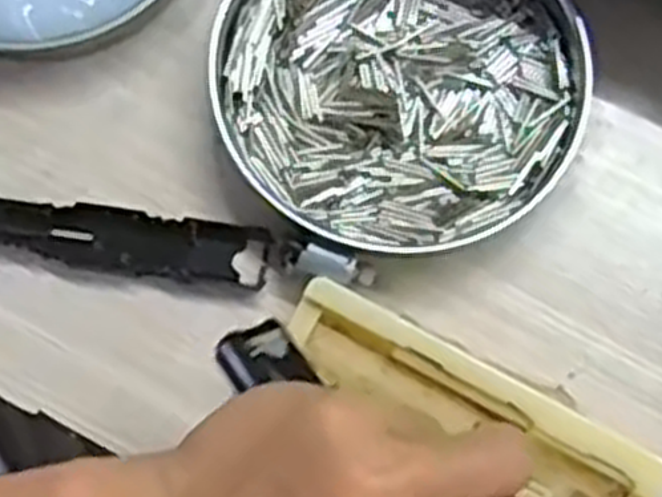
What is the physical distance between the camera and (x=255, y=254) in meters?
0.384

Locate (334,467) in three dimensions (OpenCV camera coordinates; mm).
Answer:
(1, 54, 261)

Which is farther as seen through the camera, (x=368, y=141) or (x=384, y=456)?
(x=368, y=141)

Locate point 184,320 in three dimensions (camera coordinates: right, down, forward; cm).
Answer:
(-5.4, 2.7, 38.5)

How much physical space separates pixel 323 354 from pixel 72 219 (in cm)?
10.5

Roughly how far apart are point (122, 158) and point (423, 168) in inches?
4.43

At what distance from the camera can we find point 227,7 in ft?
1.276

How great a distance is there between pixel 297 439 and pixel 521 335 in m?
0.140

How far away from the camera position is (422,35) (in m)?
0.402

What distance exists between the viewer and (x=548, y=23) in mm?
400

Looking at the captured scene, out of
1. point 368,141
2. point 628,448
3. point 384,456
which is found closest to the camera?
point 384,456

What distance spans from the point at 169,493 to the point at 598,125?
0.731ft

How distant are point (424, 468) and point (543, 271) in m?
0.145

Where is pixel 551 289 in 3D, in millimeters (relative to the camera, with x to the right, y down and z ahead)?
(81, 15, 388)

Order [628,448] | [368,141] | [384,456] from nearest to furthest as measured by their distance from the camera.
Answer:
1. [384,456]
2. [628,448]
3. [368,141]

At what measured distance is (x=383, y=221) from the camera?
15.12 inches

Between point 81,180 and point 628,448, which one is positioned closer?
point 628,448

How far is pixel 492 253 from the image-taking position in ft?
1.277

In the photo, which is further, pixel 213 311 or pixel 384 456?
pixel 213 311

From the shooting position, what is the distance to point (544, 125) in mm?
391

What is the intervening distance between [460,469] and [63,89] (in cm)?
22.7

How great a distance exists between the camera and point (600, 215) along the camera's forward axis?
0.394 meters

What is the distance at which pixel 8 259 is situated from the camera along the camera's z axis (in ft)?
1.257
